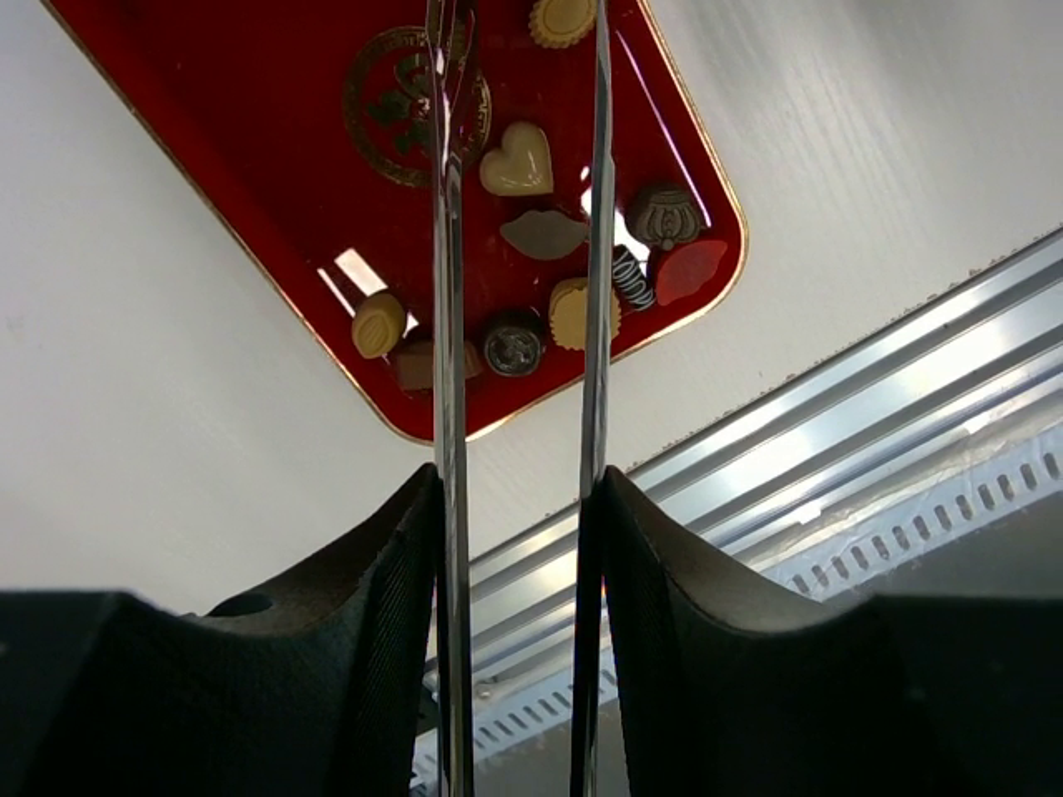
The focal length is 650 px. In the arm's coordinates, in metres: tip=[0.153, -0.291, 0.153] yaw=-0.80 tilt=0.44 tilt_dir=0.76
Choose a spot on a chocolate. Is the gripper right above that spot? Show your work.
Chocolate: at (515, 341)
Where the gripper would land: (519, 314)
Gap right in the picture ~ -0.002 m
Gap up in the picture ~ -0.009 m
Picture right, in the arm's axes = (cos(yaw), sin(yaw)) = (cos(-0.80), sin(-0.80)) = (0.697, -0.717)
Picture up, in the arm's axes = (-sin(yaw), cos(yaw)) = (0.717, 0.697)
Move = gap right * picture right + gap up * picture up = -0.002 * (0.697, -0.717) + (-0.009) * (0.717, 0.697) = (-0.008, -0.005) m
New position = tip + move = (0.153, -0.291) + (-0.008, -0.005) = (0.145, -0.296) m
Length of the move = sqrt((-0.008)**2 + (-0.005)**2) = 0.009 m
Lined up (within 0.02 m)? 0.009 < 0.02, so yes
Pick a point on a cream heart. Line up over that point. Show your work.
Cream heart: at (515, 170)
Where the gripper would land: (519, 314)
Gap right in the picture ~ -0.002 m
Gap up in the picture ~ 0.057 m
Picture right, in the arm's axes = (cos(yaw), sin(yaw)) = (cos(-0.80), sin(-0.80)) = (0.697, -0.717)
Picture up, in the arm's axes = (-sin(yaw), cos(yaw)) = (0.717, 0.697)
Move = gap right * picture right + gap up * picture up = -0.002 * (0.697, -0.717) + 0.057 * (0.717, 0.697) = (0.039, 0.041) m
New position = tip + move = (0.153, -0.291) + (0.039, 0.041) = (0.192, -0.250) m
Length of the move = sqrt(0.039**2 + 0.041**2) = 0.057 m
Already lined up (within 0.02 m)? 0.057 >= 0.02, so no
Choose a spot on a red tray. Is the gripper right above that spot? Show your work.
Red tray: at (249, 90)
Where the gripper would land: (519, 314)
Gap right in the picture ~ -0.099 m
Gap up in the picture ~ 0.083 m
Picture right, in the arm's axes = (cos(yaw), sin(yaw)) = (cos(-0.80), sin(-0.80)) = (0.697, -0.717)
Picture up, in the arm's axes = (-sin(yaw), cos(yaw)) = (0.717, 0.697)
Move = gap right * picture right + gap up * picture up = -0.099 * (0.697, -0.717) + 0.083 * (0.717, 0.697) = (-0.009, 0.129) m
New position = tip + move = (0.153, -0.291) + (-0.009, 0.129) = (0.144, -0.162) m
Length of the move = sqrt((-0.009)**2 + 0.129**2) = 0.129 m
Lined up (within 0.02 m)? 0.129 >= 0.02, so no
